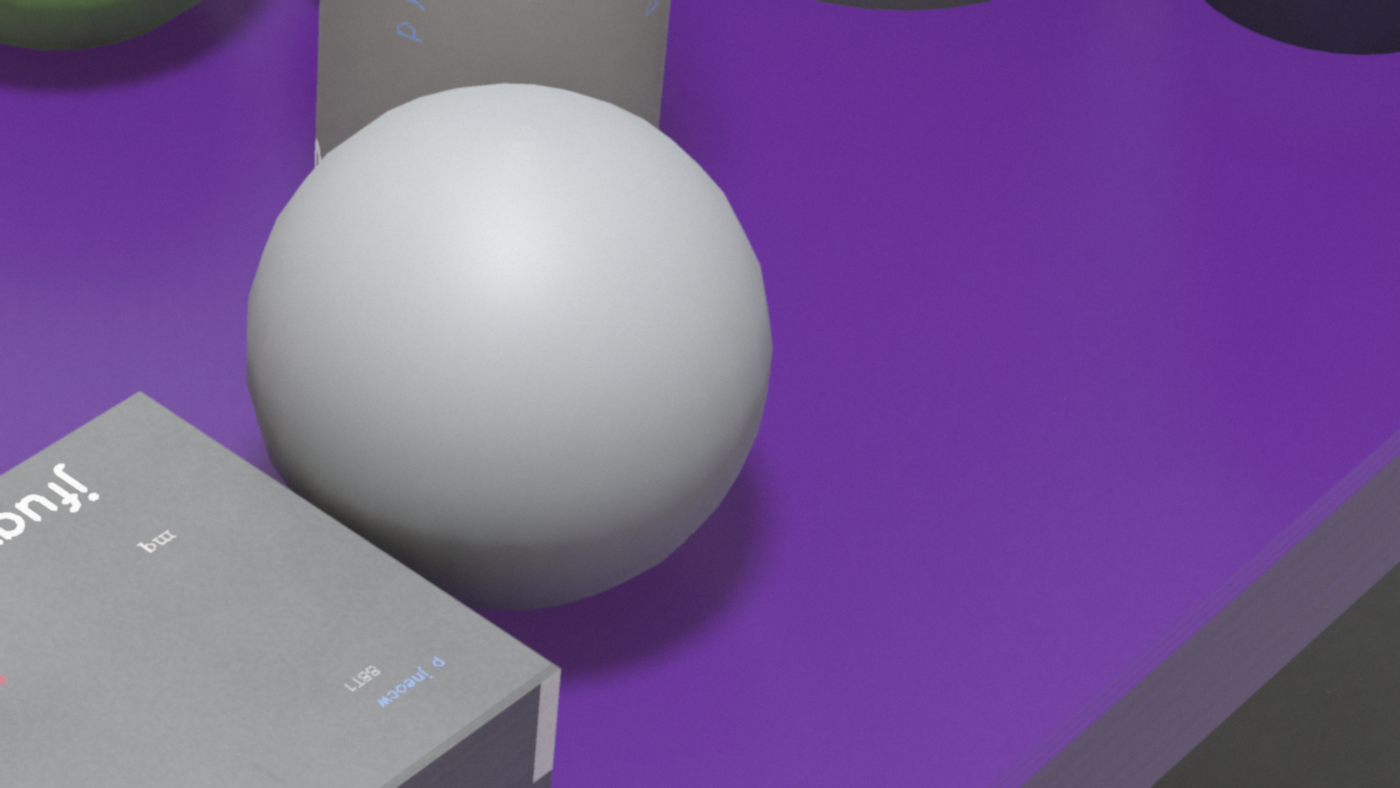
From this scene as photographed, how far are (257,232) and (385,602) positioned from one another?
112mm

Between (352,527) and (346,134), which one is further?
(346,134)

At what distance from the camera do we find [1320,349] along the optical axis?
608 millimetres

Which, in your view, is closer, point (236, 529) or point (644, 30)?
point (236, 529)

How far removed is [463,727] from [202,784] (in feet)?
0.103

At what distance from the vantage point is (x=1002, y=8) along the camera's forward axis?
0.669 m

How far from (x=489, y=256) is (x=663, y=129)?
0.131 m

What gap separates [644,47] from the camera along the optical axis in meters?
0.569

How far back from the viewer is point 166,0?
0.620 meters

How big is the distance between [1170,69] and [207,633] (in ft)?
0.716

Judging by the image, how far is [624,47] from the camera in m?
0.565

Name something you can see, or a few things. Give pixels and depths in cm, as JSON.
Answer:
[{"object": "ball", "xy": [510, 343], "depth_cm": 50.7}]

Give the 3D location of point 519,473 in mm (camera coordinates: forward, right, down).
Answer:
(511, -22, 10)

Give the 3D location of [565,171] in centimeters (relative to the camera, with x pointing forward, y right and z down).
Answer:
(51.6, -1.6, -2.7)

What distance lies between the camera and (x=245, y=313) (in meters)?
0.595

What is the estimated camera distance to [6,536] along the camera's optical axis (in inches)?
20.24

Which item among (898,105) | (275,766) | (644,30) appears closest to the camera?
(275,766)

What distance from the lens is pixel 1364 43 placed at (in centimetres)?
66.5
